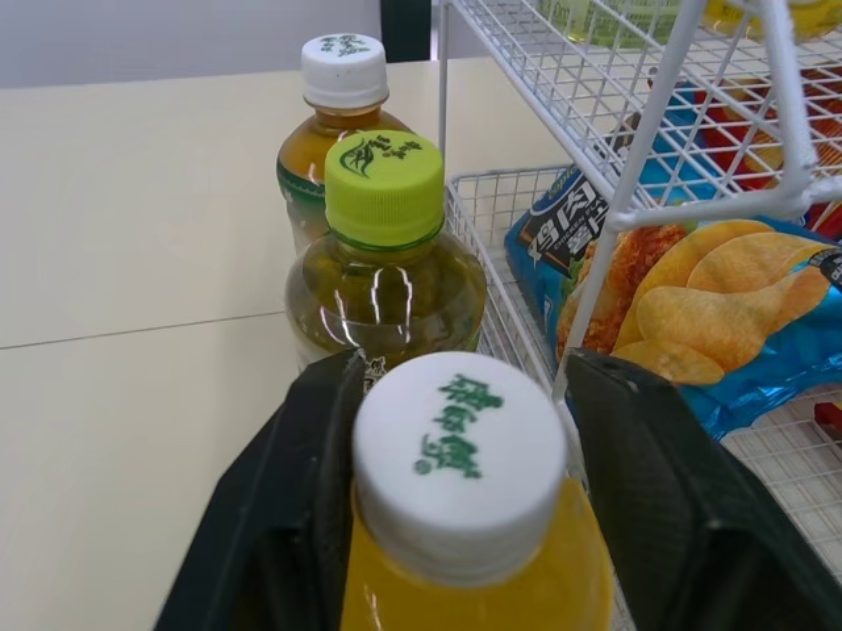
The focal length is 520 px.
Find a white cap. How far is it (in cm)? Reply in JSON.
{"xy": [461, 441], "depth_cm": 7.1}
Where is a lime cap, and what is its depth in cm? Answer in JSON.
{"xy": [384, 176], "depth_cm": 12.1}
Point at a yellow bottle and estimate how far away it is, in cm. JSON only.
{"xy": [475, 539], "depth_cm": 6.6}
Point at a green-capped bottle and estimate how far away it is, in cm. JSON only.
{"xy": [387, 285], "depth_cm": 13.7}
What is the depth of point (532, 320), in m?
0.274
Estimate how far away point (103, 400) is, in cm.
26.5
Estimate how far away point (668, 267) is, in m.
0.188
